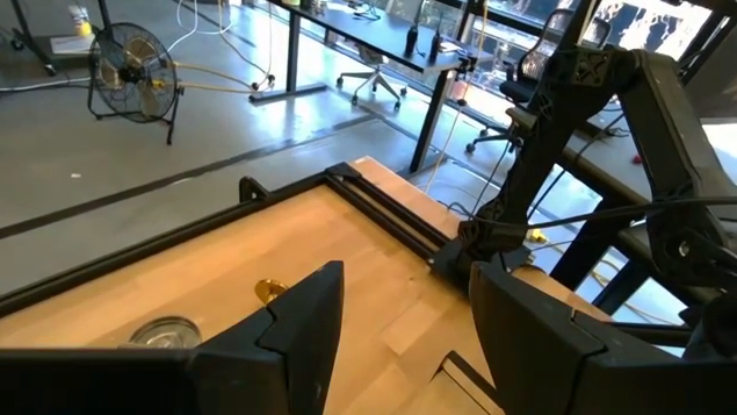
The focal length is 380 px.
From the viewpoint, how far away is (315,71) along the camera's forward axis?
3750 mm

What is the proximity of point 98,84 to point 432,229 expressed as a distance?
104.22 inches

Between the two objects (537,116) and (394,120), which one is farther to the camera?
(394,120)

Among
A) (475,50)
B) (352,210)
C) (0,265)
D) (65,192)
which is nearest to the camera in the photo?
(352,210)

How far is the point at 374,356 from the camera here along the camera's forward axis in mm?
543

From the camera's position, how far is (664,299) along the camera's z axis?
1.785m

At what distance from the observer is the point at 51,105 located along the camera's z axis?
2489 mm

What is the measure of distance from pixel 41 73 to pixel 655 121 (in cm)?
372.4

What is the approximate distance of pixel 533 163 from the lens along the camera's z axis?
520 millimetres

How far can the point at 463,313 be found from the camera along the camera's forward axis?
2.092 ft

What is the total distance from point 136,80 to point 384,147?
1720 mm

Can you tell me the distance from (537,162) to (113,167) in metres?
2.321

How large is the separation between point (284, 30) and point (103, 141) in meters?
2.463

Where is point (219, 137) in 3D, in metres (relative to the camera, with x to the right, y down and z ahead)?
(-1.010, -0.473, 2.558)

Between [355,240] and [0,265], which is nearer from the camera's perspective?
[355,240]

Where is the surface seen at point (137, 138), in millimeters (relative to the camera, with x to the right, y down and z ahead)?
(-1462, -433, 2373)

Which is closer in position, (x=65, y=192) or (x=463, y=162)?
(x=65, y=192)

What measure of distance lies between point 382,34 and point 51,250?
2.001 metres

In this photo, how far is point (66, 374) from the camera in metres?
0.035

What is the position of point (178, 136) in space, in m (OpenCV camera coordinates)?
(-1.254, -0.466, 2.475)

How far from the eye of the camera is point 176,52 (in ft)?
11.343

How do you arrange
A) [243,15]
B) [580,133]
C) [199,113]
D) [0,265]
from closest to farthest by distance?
1. [580,133]
2. [0,265]
3. [199,113]
4. [243,15]

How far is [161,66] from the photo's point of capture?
2.520 metres
